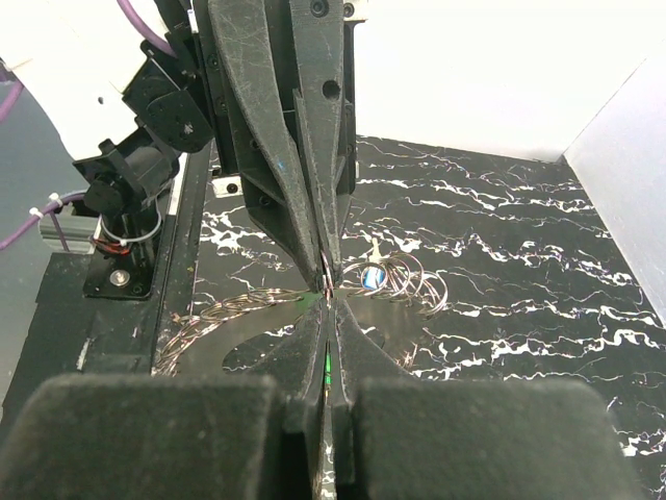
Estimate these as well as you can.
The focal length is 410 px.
Q1. Is point (110, 199) or is point (390, 106) the farther one from the camera?
A1. point (390, 106)

Q2. distance from point (198, 176) to point (403, 113) in cm? Digits only.
A2. 39

Q3. dist point (45, 321) to point (118, 297) in cm? Digits only.
A3. 7

Q4. Estimate, in the real 3D scene, the distance from point (110, 199) to point (390, 106). Report lengths in cm. Digits only.
A4. 51

Q5. Estimate how far from the lens point (45, 321) is. Report lengths in cm. Digits only.
A5. 42

